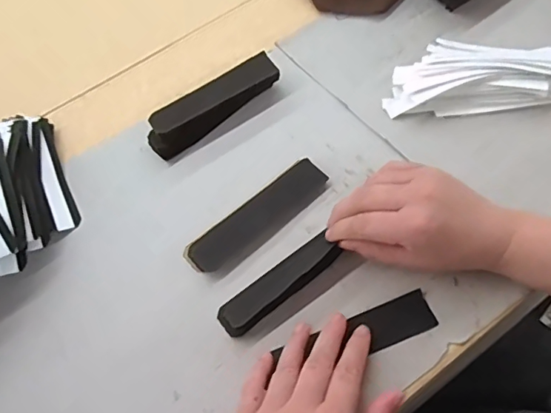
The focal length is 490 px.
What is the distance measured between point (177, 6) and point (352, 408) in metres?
0.522

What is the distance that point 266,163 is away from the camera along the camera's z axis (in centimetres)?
47.5

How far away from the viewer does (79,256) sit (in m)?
0.448

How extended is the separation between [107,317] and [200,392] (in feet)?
0.351

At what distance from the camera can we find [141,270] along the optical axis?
0.433 m

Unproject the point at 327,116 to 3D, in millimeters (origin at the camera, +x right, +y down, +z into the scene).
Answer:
(53, -92, 501)

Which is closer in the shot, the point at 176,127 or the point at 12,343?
the point at 12,343

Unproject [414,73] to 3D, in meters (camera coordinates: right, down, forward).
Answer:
(0.141, -0.135, 0.496)

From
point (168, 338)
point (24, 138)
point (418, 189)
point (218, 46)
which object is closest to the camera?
point (418, 189)

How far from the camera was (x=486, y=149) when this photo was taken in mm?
443

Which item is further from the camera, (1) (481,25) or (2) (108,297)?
(1) (481,25)

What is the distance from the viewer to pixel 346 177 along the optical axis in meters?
0.458

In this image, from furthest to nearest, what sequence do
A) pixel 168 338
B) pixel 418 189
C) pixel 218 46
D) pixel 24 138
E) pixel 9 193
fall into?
pixel 218 46 > pixel 24 138 > pixel 9 193 > pixel 168 338 > pixel 418 189

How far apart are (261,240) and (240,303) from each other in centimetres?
6.7

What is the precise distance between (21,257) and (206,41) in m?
0.316

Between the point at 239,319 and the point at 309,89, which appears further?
the point at 309,89

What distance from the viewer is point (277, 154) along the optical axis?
1.571ft

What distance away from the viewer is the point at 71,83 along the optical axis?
566 mm

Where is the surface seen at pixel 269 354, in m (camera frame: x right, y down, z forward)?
(-0.004, 0.112, 0.367)

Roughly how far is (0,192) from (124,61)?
0.224 metres

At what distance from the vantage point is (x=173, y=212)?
46.1cm

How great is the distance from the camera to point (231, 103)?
501mm

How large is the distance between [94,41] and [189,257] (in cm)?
34.6
